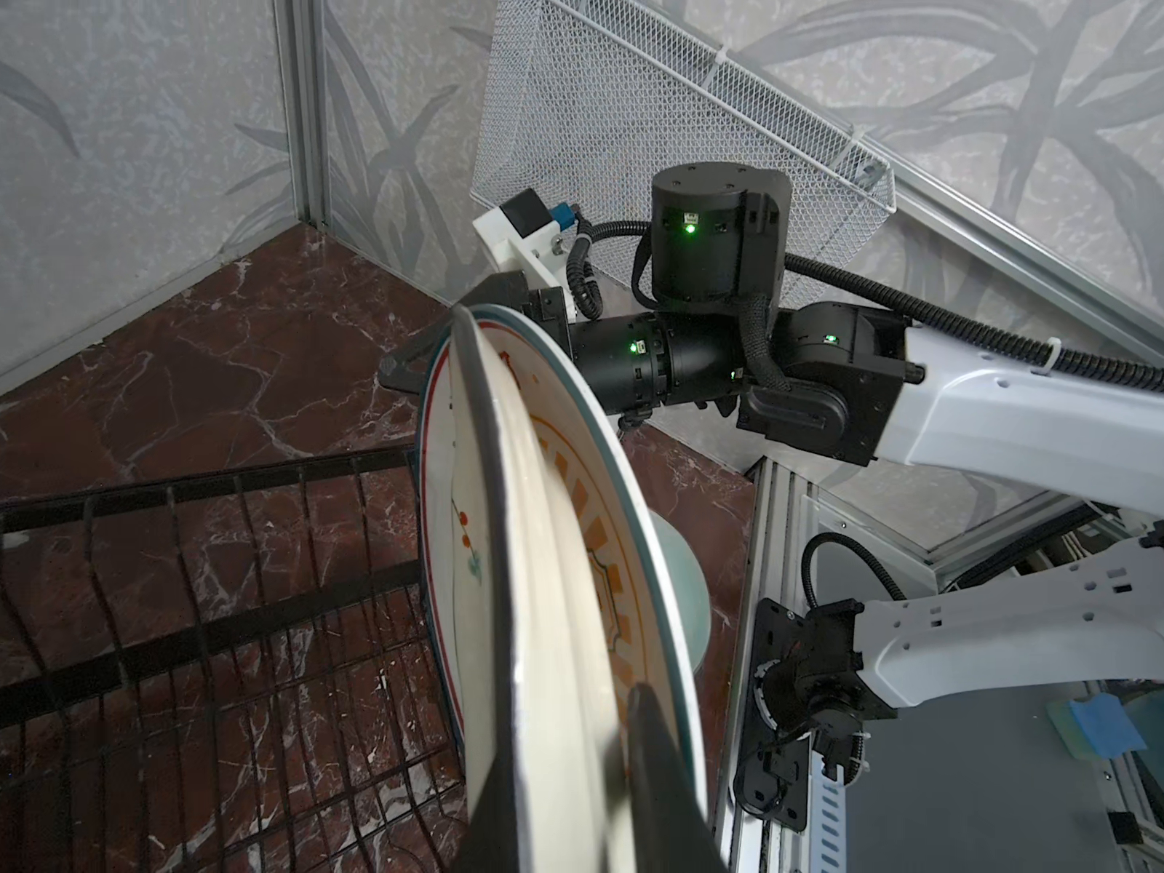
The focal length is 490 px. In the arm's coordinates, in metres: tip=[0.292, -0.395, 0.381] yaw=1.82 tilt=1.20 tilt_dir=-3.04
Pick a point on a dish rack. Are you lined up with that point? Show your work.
Dish rack: pixel (175, 695)
Going straight down, the gripper lands at: (424, 833)
Gap right in the image: about -0.189 m
Gap up in the image: about 0.072 m
Image right, in the arm's axes = (cos(yaw), sin(yaw)) = (cos(1.82), sin(1.82)) = (-0.247, 0.969)
Image up, in the arm's axes = (-sin(yaw), cos(yaw)) = (-0.969, -0.247)
Move = gap right * image right + gap up * image up = -0.189 * (-0.247, 0.969) + 0.072 * (-0.969, -0.247) = (-0.023, -0.201) m
Goal = tip + move = (0.292, -0.395) + (-0.023, -0.201) = (0.269, -0.596) m
Distance to move = sqrt((-0.023)^2 + (-0.201)^2) = 0.202 m
Lined up (within 0.02 m)? 0.202 >= 0.02, so no
